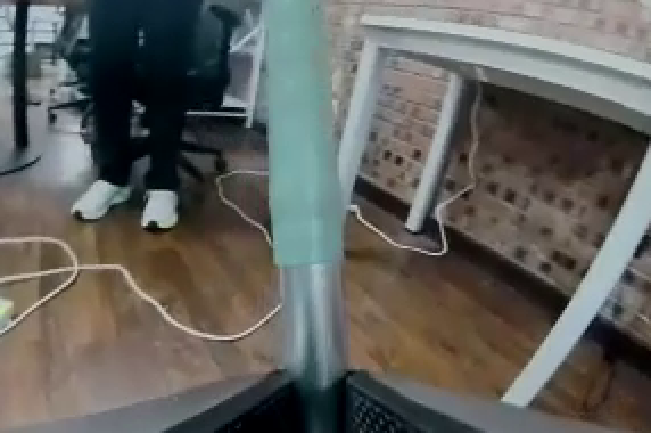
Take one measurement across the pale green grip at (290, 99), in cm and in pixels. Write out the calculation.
True size: about 1.9 cm
Edge pixels: (268, 101), (331, 96)
Size in pixels = sqrt((331 - 268)^2 + (101 - 96)^2) = 63 px
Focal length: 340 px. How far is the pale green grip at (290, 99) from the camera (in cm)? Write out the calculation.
Depth = focal length * true size / size in pixels = 340 * 1.9 / 63 = 10.3 cm
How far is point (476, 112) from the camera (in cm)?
124.3
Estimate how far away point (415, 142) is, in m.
1.49
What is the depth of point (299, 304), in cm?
9.6
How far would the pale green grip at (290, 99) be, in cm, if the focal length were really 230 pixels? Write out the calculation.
Depth = focal length * true size / size in pixels = 230 * 1.9 / 63 = 6.9 cm
